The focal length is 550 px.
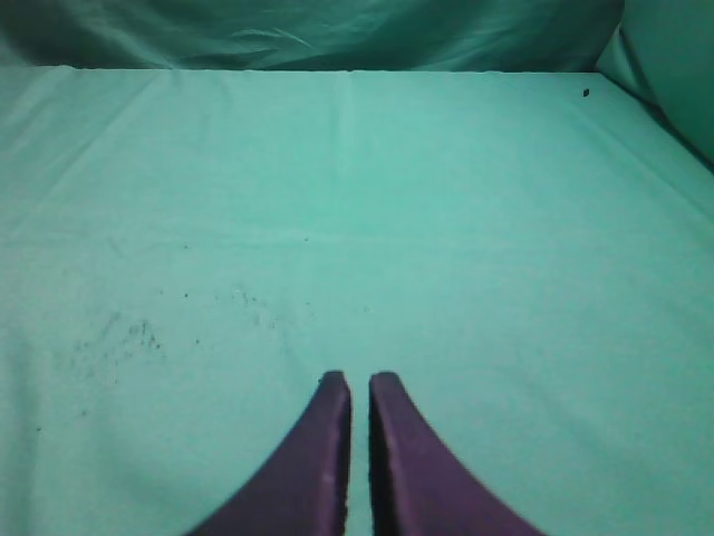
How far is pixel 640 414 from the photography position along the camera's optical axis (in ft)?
0.900

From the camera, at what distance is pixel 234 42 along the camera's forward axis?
700 millimetres

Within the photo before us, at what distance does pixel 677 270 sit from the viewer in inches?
14.23

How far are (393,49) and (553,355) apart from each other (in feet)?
1.607

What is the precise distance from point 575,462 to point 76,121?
556mm

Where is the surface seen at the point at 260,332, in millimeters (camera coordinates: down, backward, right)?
(50, -326, -59)

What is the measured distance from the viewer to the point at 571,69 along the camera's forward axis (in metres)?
0.678

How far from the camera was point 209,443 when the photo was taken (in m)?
0.266

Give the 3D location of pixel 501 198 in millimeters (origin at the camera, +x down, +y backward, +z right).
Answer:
(-40, -437, 113)

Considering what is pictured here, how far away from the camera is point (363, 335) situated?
0.322m

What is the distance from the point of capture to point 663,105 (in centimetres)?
53.7

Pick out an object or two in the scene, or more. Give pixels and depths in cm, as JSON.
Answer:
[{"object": "table", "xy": [336, 223], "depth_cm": 41.5}]

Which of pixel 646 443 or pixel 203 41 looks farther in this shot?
pixel 203 41

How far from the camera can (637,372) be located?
296 millimetres

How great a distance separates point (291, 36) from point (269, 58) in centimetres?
4.2

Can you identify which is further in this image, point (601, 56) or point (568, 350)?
point (601, 56)

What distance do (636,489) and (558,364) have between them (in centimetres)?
7.4

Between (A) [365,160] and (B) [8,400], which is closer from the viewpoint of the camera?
(B) [8,400]
